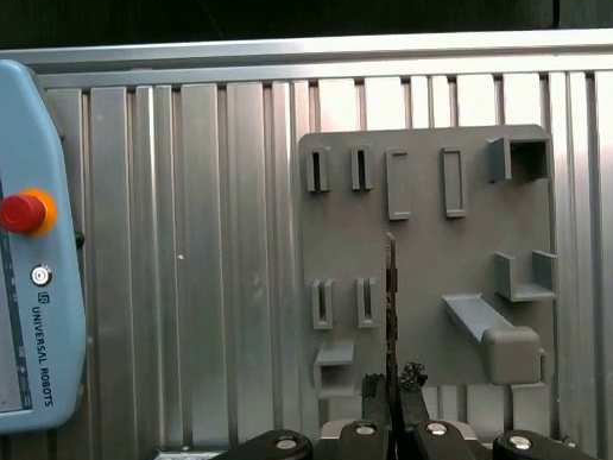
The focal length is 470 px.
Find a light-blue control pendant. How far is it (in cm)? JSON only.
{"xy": [23, 288], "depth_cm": 36.4}
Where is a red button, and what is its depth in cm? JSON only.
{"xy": [19, 212], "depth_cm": 34.5}
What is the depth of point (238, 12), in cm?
121.6
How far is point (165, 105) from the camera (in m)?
0.404
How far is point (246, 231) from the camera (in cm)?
40.2
